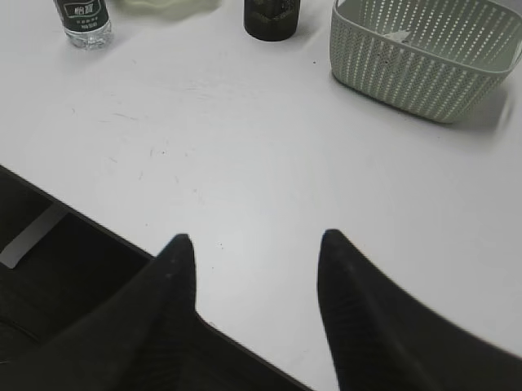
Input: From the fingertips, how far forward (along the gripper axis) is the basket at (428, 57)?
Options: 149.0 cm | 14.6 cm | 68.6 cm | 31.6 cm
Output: 31.6 cm
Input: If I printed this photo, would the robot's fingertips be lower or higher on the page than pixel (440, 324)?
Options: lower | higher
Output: higher
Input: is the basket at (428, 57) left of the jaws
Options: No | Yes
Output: No
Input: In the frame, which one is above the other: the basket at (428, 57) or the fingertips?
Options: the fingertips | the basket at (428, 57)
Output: the basket at (428, 57)
